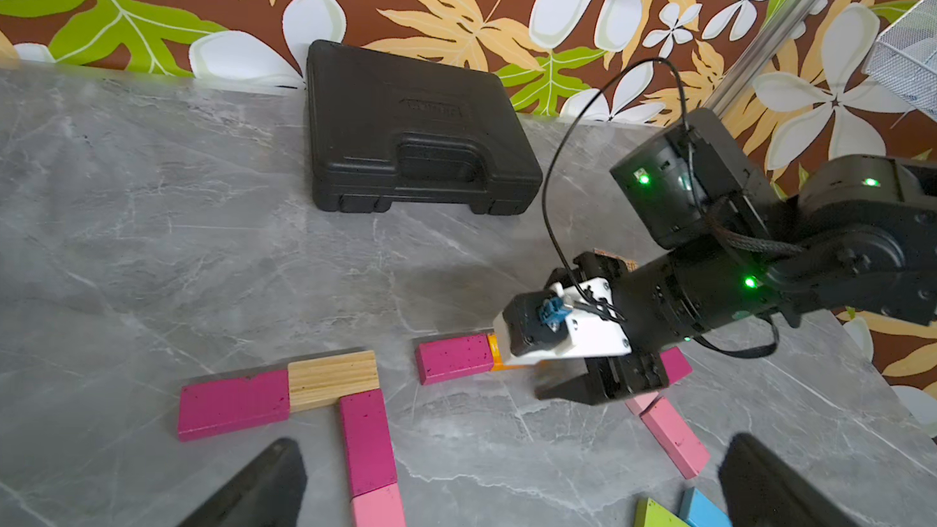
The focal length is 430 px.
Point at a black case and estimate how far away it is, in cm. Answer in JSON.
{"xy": [418, 133], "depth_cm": 42.7}
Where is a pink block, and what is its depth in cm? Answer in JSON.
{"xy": [222, 406], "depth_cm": 27.2}
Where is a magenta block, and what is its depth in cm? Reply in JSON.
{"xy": [451, 358], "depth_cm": 34.9}
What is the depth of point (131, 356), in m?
0.281
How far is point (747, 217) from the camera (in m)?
0.243
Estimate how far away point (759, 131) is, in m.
0.802
